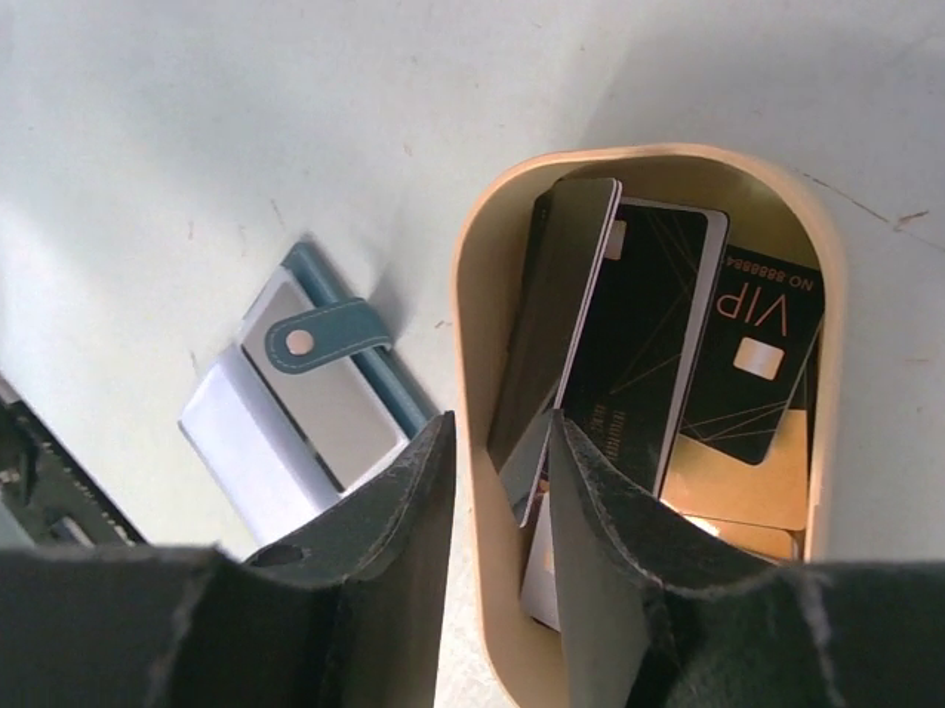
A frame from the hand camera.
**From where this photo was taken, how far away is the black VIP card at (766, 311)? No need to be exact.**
165 mm

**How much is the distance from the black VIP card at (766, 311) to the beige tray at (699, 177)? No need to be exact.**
39 mm

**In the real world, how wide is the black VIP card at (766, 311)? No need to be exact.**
25 mm

